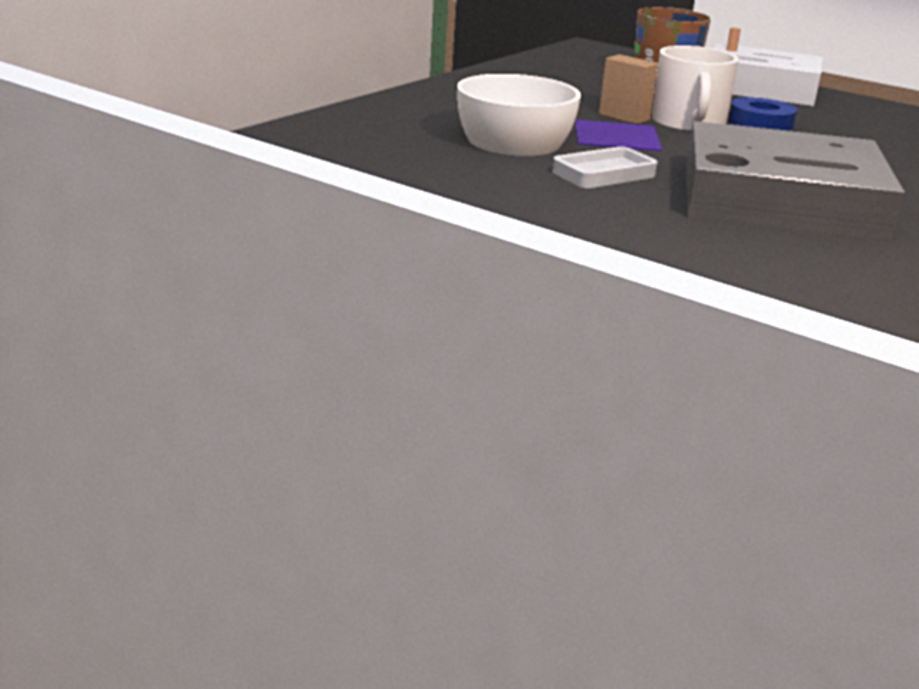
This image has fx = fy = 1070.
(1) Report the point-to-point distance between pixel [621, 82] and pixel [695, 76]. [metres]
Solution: 0.074
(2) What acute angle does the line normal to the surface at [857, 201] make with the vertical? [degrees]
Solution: 90
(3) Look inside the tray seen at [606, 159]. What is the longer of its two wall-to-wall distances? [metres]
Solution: 0.074
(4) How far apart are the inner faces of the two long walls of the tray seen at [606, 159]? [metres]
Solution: 0.039
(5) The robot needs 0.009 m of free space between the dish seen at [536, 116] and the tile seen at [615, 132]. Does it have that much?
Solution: yes
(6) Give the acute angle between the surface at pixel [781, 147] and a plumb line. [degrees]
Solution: 90
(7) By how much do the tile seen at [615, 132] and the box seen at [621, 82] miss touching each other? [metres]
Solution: 0.008
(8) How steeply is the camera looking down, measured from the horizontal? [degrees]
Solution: 28
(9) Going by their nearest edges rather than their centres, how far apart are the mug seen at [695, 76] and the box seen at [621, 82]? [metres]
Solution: 0.005
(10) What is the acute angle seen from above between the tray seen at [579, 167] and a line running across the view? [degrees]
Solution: 32
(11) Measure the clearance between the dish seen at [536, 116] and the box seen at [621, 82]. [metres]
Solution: 0.089
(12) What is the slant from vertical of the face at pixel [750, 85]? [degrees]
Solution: 0
